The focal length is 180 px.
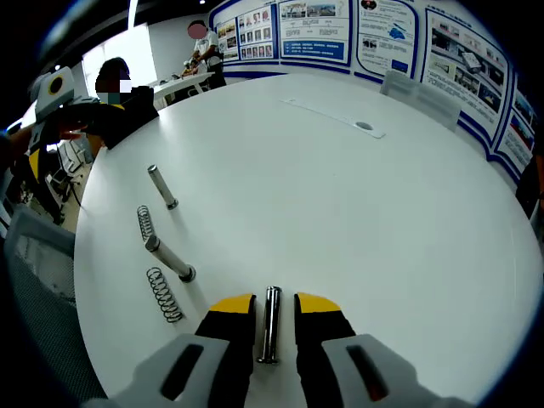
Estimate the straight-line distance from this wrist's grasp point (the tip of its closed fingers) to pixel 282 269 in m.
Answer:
0.022

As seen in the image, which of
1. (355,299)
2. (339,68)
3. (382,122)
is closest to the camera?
(355,299)

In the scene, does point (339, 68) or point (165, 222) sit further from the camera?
point (339, 68)

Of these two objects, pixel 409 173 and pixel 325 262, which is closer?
pixel 325 262

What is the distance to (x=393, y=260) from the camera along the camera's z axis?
5.49 inches

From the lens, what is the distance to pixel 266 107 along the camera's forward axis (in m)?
0.397

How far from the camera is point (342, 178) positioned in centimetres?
21.3

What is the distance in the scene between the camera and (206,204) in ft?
0.635

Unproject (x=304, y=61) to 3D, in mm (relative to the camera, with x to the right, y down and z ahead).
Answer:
(414, -2093, 1855)

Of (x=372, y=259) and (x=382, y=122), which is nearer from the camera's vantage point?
(x=372, y=259)

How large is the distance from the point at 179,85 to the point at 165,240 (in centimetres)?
216.0

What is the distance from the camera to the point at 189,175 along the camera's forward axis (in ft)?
0.757

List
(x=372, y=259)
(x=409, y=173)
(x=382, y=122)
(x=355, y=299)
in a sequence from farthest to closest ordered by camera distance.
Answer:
(x=382, y=122), (x=409, y=173), (x=372, y=259), (x=355, y=299)

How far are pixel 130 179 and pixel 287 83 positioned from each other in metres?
0.687

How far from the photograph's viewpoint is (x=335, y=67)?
162.5 cm

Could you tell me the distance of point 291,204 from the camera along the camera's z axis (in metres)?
0.188

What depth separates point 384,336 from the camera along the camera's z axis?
9.7cm

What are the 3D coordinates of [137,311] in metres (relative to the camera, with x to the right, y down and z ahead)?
(-0.130, 0.095, 0.111)

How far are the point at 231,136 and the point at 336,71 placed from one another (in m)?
2.269

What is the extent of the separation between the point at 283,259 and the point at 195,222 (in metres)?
0.101

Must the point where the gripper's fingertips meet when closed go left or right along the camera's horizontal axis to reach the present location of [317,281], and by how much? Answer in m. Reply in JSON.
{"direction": "right", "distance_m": 0.030}

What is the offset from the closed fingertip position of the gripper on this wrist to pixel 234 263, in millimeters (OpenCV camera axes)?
(-39, -16, 22)

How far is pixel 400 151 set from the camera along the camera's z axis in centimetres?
26.5

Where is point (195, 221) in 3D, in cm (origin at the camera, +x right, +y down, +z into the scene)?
(-8.6, 1.2, 17.8)

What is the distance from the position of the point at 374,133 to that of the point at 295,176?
230 millimetres

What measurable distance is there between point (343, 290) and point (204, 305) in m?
0.114

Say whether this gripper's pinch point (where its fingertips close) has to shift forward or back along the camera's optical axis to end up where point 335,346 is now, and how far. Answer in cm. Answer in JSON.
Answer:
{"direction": "back", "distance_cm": 7.6}
